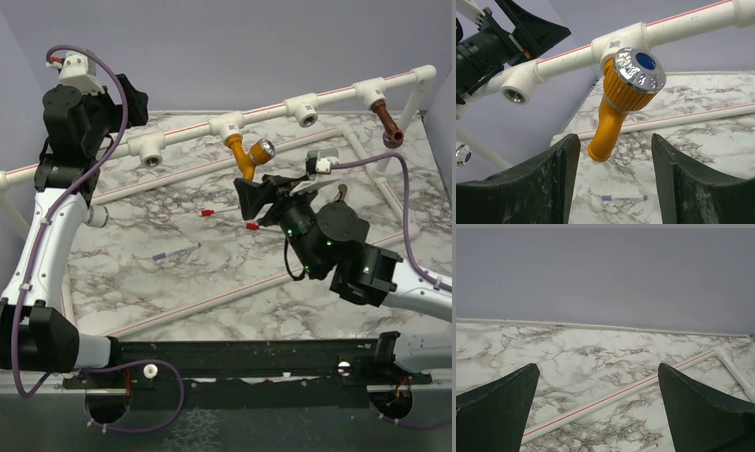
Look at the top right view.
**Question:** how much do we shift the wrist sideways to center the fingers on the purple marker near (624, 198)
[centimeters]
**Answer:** right 1.0 centimeters

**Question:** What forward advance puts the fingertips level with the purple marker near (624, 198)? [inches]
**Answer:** 3.2 inches

